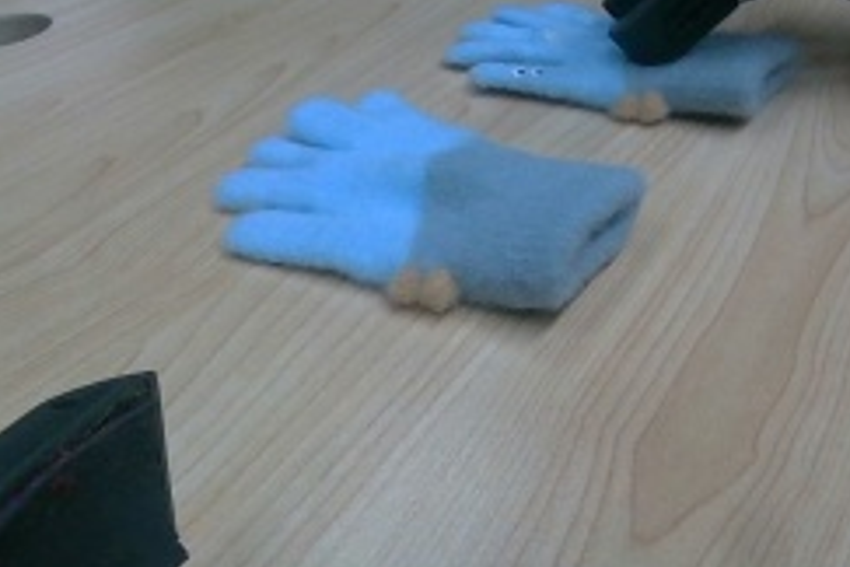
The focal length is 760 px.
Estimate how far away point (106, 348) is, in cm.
19.3
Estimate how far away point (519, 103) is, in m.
0.285
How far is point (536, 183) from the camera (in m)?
0.202
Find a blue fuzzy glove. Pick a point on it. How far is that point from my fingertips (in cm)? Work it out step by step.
Where the fingertips would meet: pixel (522, 432), depth ≈ 11.4 cm
Blue fuzzy glove: pixel (543, 54), depth ≈ 29.8 cm
Ahead = object depth − fingertip depth = 29.8 − 11.4 = 18.4 cm
Right of the fingertips ≈ 2.4 cm
Down from the fingertips ≈ -13.6 cm
Straight-line distance = √(ahead² + right² + down²) = √(18.4² + 2.4² + (-13.6)²) = 23.0 cm
